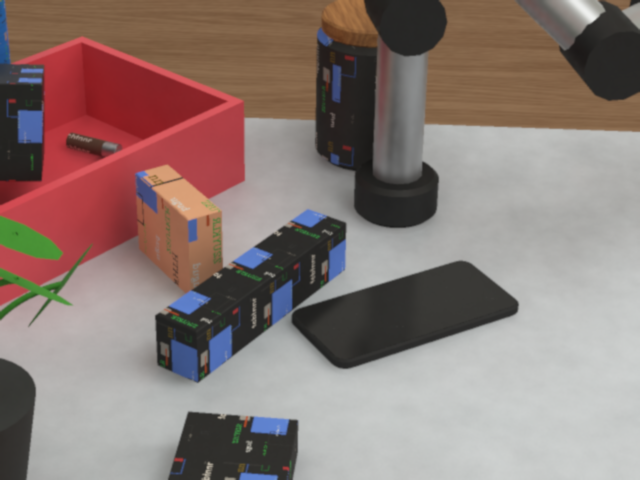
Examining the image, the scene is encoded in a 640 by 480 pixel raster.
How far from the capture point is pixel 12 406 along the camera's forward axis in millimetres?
889

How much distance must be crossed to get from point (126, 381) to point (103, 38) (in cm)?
224.2

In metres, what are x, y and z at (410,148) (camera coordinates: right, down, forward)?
(0.072, -0.073, 1.209)

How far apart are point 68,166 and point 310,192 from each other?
8.33 inches

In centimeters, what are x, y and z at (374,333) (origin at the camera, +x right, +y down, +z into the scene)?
(3.9, 6.7, 108.6)

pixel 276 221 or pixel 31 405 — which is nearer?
pixel 31 405

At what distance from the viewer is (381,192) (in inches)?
47.87

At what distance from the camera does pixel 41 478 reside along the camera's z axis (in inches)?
37.57

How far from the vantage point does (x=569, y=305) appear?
1137 millimetres

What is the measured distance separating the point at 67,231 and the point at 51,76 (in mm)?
244

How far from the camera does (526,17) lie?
3340 mm

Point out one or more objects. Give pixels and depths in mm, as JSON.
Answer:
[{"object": "battery", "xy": [92, 145], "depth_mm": 1319}]

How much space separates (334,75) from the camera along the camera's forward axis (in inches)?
50.14

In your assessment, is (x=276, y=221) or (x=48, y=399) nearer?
(x=48, y=399)

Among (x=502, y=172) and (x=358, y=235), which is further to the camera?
(x=502, y=172)

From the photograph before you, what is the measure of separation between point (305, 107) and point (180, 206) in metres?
1.83

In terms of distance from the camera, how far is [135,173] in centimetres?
118.7

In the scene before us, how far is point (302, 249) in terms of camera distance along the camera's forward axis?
111.6 cm
